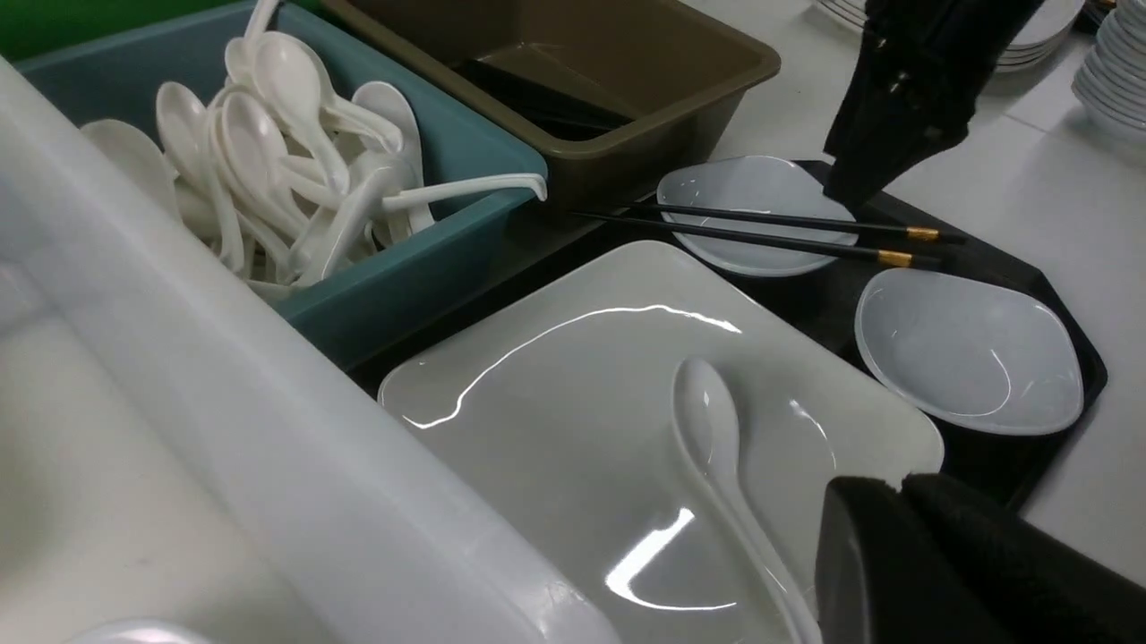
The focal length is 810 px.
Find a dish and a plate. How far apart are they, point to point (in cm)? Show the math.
Dish: at (964, 343), depth ≈ 51.1 cm
Plate: at (531, 399), depth ≈ 45.0 cm
Gap across the image ≈ 27.1 cm
Depth gap = 51.1 − 45.0 = 6.1 cm
Straight-line distance = √(gap across the image² + depth gap²) = √(27.1² + 6.1²) = 27.8 cm
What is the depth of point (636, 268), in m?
0.52
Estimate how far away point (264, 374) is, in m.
0.28
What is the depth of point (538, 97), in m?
0.69
